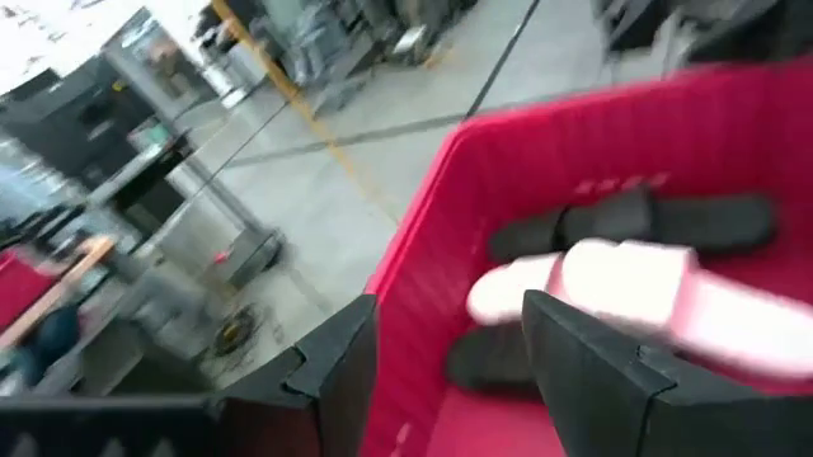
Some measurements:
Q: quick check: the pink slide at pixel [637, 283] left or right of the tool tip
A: right
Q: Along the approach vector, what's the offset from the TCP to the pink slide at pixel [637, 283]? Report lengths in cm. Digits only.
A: 29.4
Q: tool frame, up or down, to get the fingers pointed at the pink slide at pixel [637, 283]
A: down
